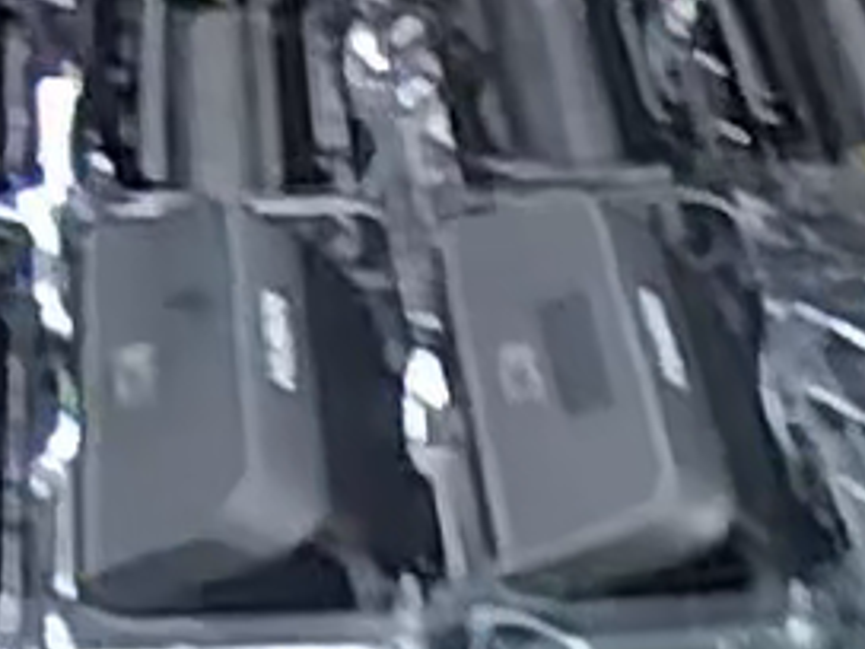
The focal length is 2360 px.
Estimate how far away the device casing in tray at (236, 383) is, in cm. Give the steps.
Opposite edges: (241, 205), (241, 616)
Actual size: about 6.3 cm
Size in the image = 616 - 205 = 411 px
Distance from the camera = focal length * actual size / size in the image = 2360 * 6.3 / 411 = 36.2 cm
